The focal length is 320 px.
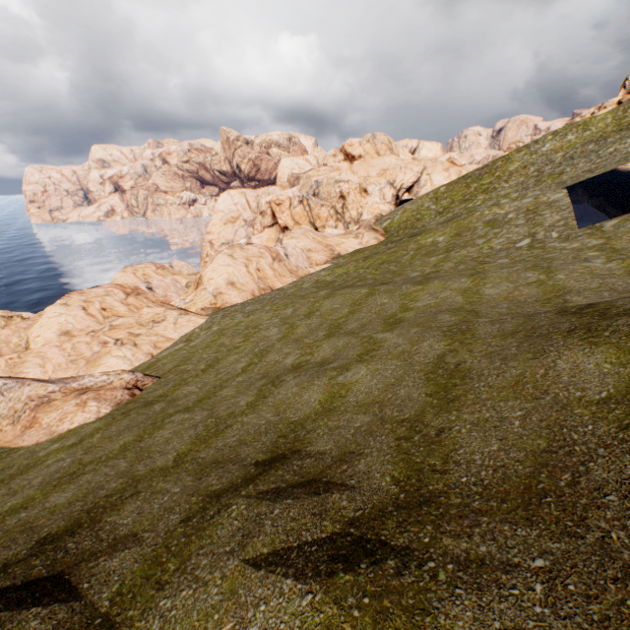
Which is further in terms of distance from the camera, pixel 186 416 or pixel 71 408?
pixel 71 408

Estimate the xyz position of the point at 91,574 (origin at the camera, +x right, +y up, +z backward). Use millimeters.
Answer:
(-3496, -4050, -4918)

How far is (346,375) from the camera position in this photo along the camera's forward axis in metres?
10.6

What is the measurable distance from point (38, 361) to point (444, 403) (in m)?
26.0

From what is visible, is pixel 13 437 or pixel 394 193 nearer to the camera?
pixel 13 437

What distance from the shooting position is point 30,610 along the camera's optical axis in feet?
13.8

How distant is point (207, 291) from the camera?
106 feet

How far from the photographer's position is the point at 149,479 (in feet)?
25.9

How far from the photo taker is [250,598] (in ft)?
11.2

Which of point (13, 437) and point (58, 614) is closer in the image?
point (58, 614)

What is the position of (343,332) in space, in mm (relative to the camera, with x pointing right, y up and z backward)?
(1394, -856, -15656)

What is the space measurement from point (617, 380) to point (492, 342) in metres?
3.61

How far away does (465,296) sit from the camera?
51.3 feet

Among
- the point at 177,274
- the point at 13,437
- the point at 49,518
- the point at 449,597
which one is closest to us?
the point at 449,597

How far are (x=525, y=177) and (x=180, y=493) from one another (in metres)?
60.4

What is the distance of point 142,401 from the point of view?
15.1m

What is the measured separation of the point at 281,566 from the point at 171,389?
45.8 feet

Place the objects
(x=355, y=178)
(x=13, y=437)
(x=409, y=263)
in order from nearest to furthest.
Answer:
(x=13, y=437)
(x=409, y=263)
(x=355, y=178)

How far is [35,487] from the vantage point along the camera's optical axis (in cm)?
911

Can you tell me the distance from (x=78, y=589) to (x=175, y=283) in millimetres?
40382

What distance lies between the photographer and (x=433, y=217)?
5488 cm

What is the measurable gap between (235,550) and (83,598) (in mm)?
2455

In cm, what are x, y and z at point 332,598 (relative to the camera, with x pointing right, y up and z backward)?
(17, -282, -312)
